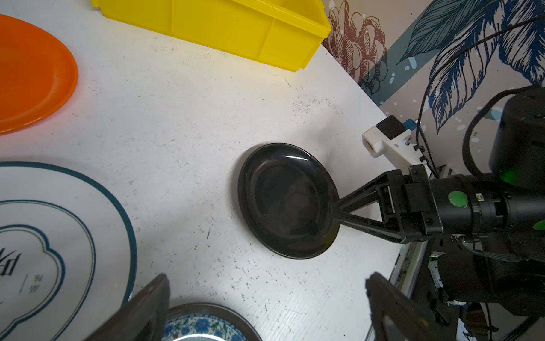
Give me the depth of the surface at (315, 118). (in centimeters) 38.9 cm
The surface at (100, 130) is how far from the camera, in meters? 0.218 m
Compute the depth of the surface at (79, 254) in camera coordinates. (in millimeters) 166 mm
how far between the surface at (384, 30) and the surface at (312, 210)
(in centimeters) 47.2 cm
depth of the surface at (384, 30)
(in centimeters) 49.0 cm
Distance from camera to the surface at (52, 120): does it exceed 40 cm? No
